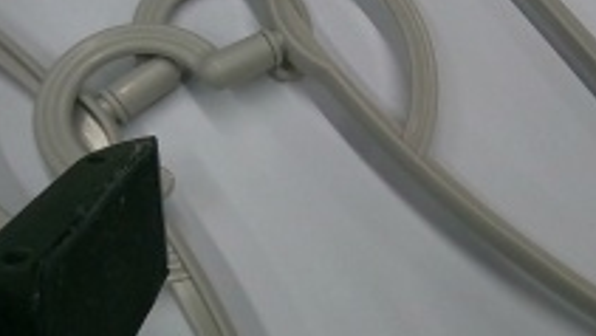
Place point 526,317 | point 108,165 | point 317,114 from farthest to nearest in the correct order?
point 317,114, point 526,317, point 108,165

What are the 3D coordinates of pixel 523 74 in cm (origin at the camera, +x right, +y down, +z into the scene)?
(8.5, -3.5, 22.2)

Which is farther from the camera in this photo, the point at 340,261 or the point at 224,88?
the point at 224,88

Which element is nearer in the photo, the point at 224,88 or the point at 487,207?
the point at 487,207

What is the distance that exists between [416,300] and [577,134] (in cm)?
8.6

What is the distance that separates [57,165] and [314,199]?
0.079 meters

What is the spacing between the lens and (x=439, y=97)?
0.713 feet

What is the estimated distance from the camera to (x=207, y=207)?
20.1cm

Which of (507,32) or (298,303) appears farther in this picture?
(507,32)

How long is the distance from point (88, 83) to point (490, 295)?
0.489 ft

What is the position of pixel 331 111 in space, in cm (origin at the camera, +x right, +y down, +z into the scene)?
(1.2, -2.0, 21.5)

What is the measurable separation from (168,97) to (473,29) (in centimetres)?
11.6

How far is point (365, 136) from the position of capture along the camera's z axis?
0.211 meters

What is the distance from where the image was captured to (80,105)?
0.662ft

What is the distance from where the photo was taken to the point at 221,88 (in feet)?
0.669

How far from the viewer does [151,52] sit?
206 millimetres

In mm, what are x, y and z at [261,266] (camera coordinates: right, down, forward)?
(-11, 30, 194)

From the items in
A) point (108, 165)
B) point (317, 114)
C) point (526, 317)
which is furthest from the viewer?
point (317, 114)

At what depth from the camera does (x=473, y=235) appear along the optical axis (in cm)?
19.9

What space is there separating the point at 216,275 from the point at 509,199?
0.100 m

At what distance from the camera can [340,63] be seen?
0.728 ft

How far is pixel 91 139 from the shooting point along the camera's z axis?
0.198 m

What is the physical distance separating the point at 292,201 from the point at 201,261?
0.034 m
